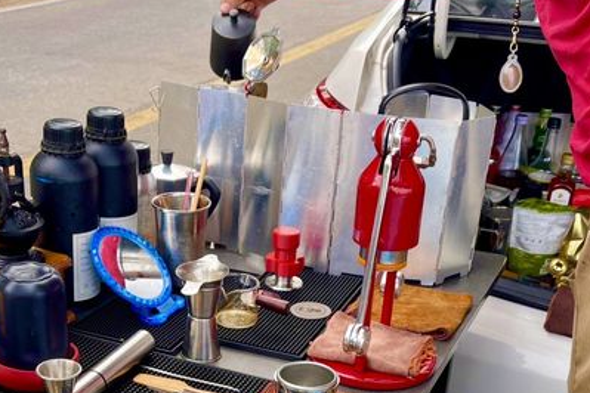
**From where the camera sits, does the spot at pixel x=371, y=58 lie nearer than the spot at pixel x=135, y=297?
(1) Yes (2) No**
(2)

**What's the depth of the spot at pixel x=179, y=178 in this frame?
(1) 3.07 m (2) 2.00 m**
(2)

**Based on this photo, what's the distance between the spot at pixel x=135, y=297 and the black coffee canister at x=68, y=201?
(1) 0.30 m (2) 0.15 m (3) 0.59 m (4) 1.16 m**
(2)

